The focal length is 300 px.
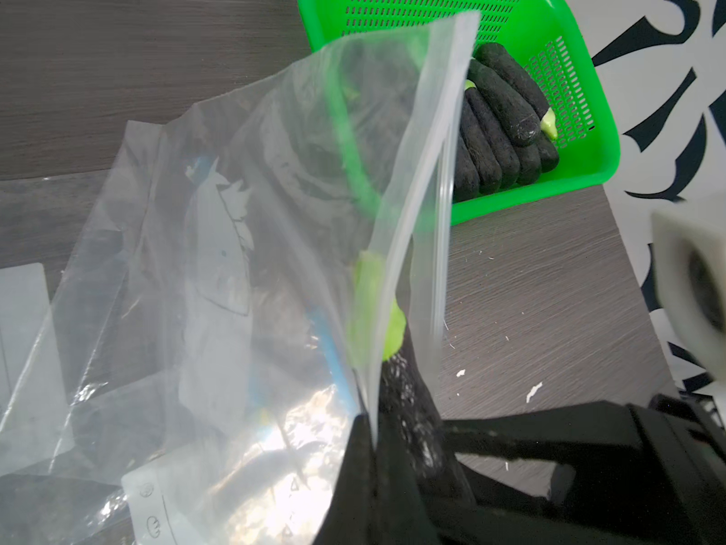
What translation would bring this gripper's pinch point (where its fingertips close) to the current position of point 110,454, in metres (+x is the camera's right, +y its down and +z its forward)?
(-0.198, 0.084, 0.147)

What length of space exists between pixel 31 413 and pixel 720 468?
0.377 meters

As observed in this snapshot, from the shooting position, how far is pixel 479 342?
1.225ft

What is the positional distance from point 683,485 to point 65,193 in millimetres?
396

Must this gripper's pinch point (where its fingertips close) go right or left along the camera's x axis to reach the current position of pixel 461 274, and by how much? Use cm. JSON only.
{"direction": "right", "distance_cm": 12.3}

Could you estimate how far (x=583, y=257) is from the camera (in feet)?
1.515

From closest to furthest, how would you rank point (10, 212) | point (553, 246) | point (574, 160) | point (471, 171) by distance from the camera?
point (10, 212) → point (471, 171) → point (574, 160) → point (553, 246)

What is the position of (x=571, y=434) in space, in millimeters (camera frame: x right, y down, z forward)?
(64, 46, 94)

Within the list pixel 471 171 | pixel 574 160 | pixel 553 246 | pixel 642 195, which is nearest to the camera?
pixel 471 171

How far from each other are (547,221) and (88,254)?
1.782 ft

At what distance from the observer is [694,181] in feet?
1.453

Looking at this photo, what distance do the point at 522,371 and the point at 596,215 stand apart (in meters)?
0.290

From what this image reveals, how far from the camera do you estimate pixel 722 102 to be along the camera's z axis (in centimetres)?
40.0

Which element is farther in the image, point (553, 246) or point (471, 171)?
point (553, 246)

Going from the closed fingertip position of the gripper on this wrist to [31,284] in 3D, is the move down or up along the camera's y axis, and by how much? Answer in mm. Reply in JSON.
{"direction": "up", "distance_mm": 39}

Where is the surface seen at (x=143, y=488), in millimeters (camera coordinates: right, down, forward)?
(-172, 158, 247)

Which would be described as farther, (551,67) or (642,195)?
(642,195)

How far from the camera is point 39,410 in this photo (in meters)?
0.235

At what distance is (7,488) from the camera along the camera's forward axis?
0.732 ft

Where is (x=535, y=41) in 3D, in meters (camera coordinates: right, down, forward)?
(0.237, -0.297, 0.404)

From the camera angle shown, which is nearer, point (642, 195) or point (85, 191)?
point (85, 191)

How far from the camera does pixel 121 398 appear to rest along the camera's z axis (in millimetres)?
251

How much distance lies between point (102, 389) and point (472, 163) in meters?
0.406

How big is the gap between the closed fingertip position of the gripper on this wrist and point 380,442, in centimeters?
1.7

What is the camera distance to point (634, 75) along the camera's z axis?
47.3cm

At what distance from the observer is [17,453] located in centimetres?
22.7

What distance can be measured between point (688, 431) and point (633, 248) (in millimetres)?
589
